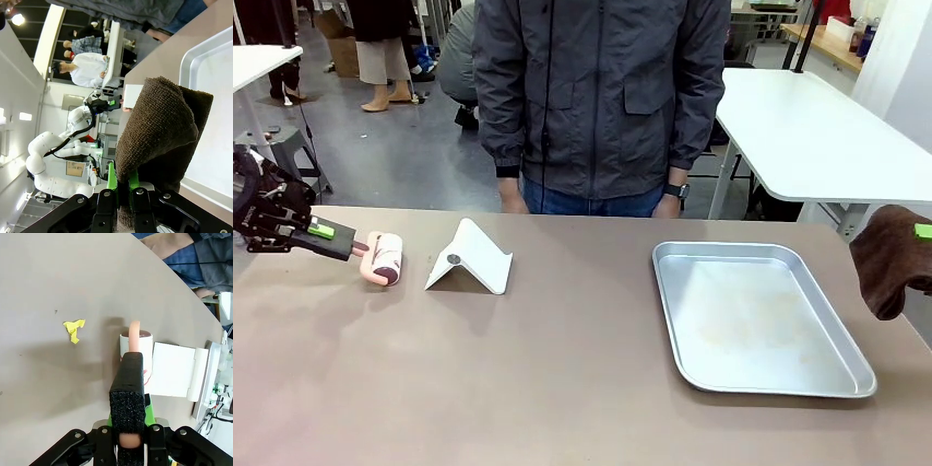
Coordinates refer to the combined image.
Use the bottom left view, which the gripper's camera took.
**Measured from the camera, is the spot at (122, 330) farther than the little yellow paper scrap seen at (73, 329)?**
Yes

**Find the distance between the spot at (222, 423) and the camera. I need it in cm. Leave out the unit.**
332.3

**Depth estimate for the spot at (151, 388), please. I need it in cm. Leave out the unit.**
33.2

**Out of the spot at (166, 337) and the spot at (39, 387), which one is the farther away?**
spot at (166, 337)

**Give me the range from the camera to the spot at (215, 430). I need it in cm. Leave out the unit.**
342.4

